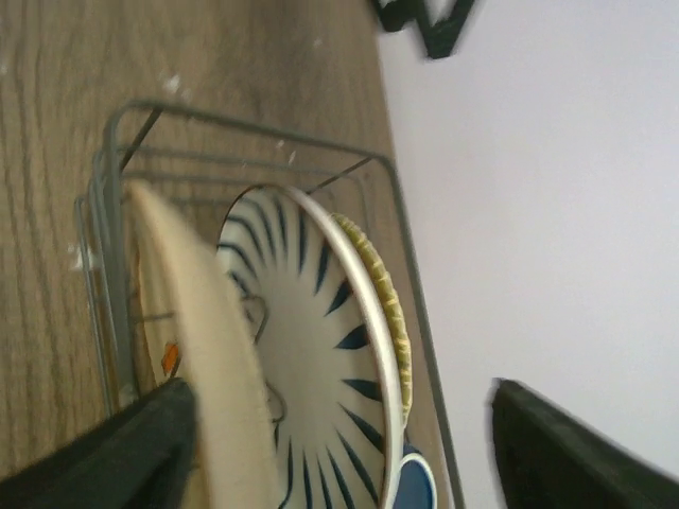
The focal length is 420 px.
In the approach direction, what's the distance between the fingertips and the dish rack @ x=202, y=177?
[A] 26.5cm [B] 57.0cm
[A] 26.5cm
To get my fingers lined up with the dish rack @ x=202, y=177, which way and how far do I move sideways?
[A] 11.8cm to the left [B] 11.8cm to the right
[A] 11.8cm to the left
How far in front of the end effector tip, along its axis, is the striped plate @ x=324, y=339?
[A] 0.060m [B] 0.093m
[B] 0.093m
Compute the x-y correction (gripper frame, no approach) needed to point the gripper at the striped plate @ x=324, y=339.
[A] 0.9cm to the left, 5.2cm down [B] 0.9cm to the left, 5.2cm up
[A] 0.9cm to the left, 5.2cm down
